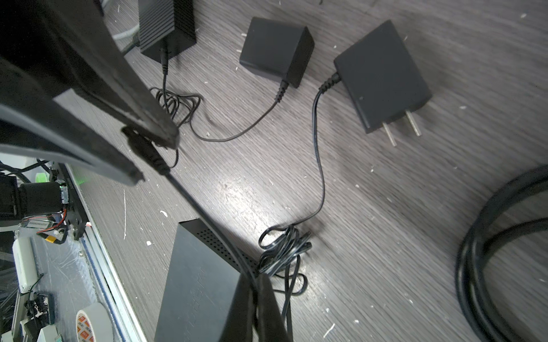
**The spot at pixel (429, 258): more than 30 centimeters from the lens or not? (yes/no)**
No.

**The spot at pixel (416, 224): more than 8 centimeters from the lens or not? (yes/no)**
Yes.

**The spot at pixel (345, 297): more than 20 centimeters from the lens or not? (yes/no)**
No.

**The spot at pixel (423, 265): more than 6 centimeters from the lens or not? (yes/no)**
Yes.

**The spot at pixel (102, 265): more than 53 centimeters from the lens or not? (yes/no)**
No.

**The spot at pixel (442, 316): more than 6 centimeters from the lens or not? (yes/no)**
Yes.

